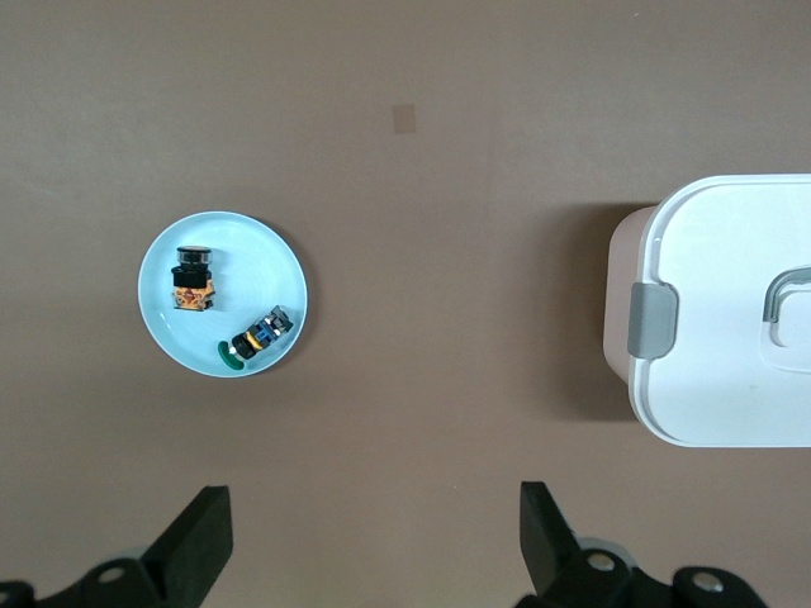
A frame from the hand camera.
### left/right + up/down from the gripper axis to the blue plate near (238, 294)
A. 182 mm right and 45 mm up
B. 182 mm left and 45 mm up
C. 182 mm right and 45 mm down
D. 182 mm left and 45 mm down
B

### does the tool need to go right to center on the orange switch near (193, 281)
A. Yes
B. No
B

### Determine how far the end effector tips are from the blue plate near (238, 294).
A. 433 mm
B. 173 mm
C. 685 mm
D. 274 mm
A

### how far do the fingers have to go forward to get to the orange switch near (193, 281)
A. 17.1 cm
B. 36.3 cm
B

